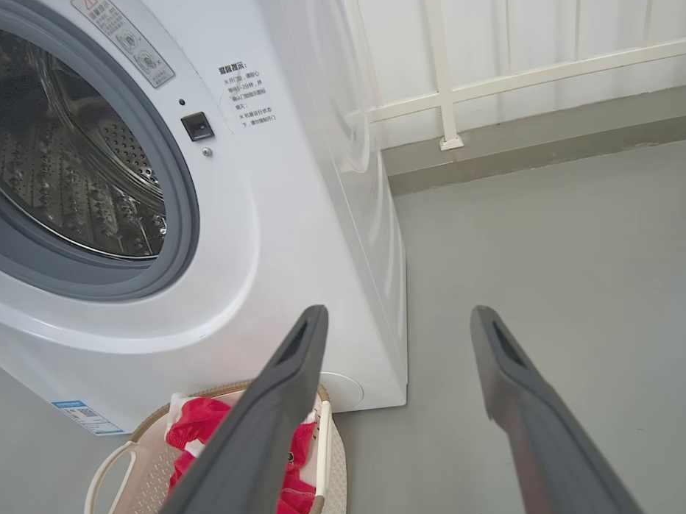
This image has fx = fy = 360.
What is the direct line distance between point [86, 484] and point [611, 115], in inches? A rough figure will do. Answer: about 58 in
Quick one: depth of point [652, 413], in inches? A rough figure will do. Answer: about 15 in
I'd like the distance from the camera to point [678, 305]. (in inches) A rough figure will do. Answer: about 19 in
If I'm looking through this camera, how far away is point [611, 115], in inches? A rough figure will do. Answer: about 39 in
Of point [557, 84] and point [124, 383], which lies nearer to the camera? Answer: point [124, 383]
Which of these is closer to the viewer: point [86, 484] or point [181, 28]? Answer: point [181, 28]
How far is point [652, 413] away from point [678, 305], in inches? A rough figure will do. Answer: about 8 in
